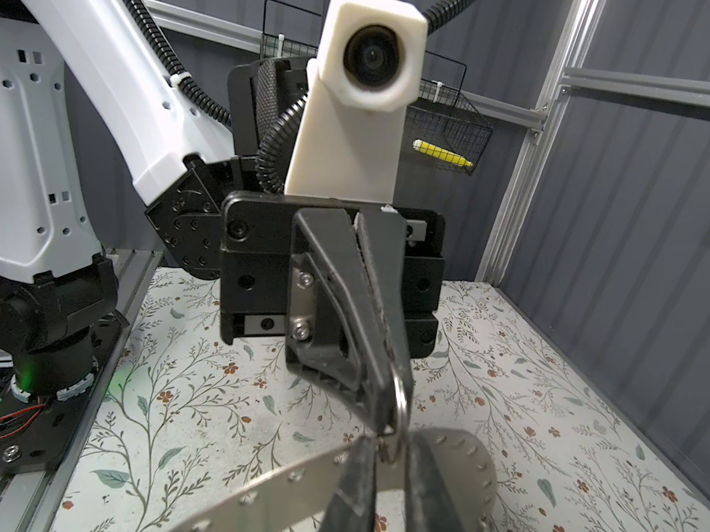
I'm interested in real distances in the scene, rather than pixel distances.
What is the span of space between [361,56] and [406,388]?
0.348 feet

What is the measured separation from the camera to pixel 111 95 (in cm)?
26.2

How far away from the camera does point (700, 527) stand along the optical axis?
42.0cm

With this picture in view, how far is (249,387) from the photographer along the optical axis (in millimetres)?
491

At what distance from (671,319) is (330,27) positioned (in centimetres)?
65.8

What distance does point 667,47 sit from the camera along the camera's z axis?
1.733 feet

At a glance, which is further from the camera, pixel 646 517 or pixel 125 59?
pixel 646 517

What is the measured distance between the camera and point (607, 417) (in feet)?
1.819

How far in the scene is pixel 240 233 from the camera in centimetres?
15.1

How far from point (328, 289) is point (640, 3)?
0.802 meters

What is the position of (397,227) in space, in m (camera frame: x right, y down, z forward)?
(0.018, -0.015, 0.150)

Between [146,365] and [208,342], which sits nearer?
[146,365]

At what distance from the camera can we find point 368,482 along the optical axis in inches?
3.04

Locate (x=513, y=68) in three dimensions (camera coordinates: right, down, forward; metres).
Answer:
(0.328, -0.382, 0.709)

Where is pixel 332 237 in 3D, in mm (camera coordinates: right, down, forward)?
(-8, -10, 136)

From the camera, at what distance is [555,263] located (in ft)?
2.452

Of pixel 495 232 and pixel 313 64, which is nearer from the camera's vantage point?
pixel 313 64

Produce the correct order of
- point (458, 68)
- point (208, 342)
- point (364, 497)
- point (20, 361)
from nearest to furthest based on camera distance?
point (364, 497)
point (20, 361)
point (208, 342)
point (458, 68)

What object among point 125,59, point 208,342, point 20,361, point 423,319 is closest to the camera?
point 423,319

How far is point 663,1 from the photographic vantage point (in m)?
0.533

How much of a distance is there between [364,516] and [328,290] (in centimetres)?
6.7

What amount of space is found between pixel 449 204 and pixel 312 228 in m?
0.728

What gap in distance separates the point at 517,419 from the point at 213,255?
0.472 m
